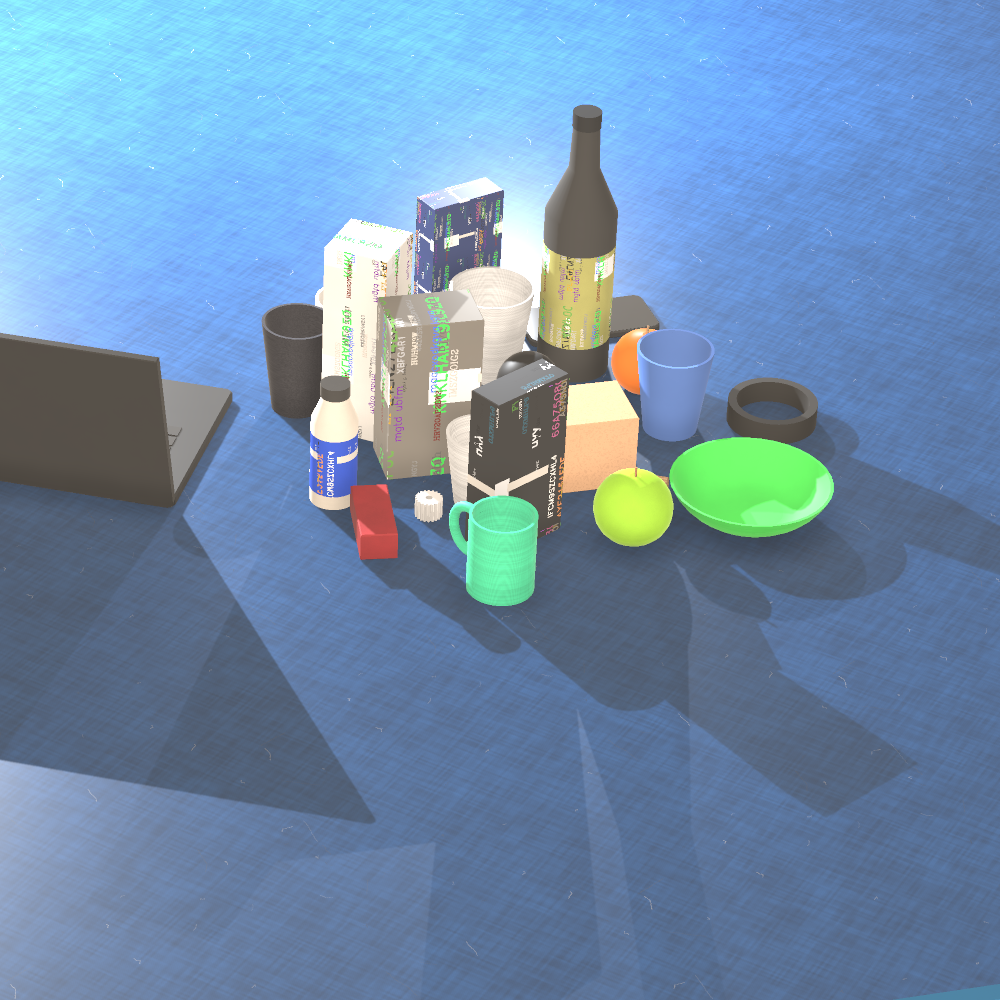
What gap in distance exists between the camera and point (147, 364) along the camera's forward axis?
12.008 feet

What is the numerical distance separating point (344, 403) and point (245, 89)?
3.001 ft

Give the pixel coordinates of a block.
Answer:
(373, 522)

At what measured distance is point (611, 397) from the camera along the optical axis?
12.692 feet

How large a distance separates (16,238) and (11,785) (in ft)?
3.274

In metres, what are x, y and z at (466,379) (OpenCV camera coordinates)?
(-0.033, -0.120, 3.828)

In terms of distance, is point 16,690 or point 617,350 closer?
point 16,690

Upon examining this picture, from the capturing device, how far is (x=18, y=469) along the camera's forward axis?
12.523 feet

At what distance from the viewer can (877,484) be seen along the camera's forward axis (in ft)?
12.804

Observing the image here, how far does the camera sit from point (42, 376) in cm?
370.7

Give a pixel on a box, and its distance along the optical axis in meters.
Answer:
(520, 440), 3.702 meters

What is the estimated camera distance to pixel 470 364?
3819 millimetres

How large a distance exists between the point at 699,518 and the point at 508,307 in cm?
34.2

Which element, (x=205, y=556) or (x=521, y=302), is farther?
(x=521, y=302)

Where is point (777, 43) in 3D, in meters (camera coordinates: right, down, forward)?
(0.343, -0.565, 4.744)

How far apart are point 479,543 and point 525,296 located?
1.474 ft

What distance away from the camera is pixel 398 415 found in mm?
3830

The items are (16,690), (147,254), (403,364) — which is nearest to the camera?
(16,690)

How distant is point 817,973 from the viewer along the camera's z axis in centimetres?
325.2
